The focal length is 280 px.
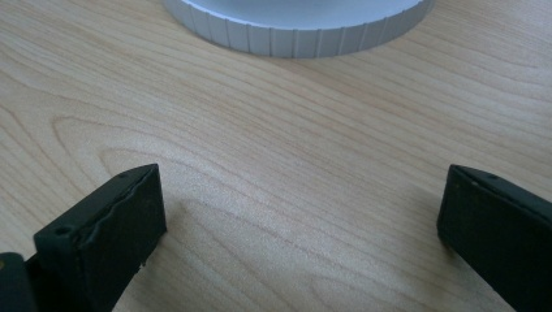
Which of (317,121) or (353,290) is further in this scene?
(317,121)

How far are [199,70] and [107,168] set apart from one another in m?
0.056

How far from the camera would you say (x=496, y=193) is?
6.5 centimetres

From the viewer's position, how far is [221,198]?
10.0 cm

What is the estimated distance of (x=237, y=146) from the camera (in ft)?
0.359

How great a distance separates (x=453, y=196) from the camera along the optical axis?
0.250 ft

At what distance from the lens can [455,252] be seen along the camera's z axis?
0.091 meters

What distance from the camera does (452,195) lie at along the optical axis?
3.02 inches

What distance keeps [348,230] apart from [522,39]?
13.0 centimetres

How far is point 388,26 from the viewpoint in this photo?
4.90 inches

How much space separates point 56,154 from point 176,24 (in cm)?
8.1

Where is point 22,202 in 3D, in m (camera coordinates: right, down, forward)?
(-0.090, 0.016, 0.100)

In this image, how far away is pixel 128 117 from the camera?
0.115 meters

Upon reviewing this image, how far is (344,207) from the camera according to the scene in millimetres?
98

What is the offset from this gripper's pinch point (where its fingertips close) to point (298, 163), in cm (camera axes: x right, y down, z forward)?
(0.0, -0.4, -0.6)

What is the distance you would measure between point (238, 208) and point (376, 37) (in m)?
0.097

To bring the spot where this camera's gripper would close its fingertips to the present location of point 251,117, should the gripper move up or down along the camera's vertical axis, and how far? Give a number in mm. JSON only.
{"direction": "up", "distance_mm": 22}

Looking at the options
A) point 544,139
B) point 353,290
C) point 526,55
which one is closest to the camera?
point 353,290

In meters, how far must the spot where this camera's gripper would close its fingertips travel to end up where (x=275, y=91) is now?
0.036

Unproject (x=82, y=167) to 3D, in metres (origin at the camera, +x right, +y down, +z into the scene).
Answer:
(-0.072, 0.004, 0.106)

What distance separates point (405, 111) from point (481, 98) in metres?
0.034

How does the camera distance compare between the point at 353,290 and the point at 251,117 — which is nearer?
the point at 353,290

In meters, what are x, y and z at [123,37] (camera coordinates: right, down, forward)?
(-0.074, -0.058, 0.137)

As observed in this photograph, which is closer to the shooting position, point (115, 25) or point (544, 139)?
point (544, 139)

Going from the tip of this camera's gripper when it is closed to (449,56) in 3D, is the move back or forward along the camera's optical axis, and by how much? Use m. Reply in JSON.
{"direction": "forward", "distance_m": 0.018}

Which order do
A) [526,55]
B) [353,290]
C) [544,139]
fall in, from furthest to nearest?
[526,55]
[544,139]
[353,290]

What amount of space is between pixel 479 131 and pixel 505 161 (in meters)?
0.014
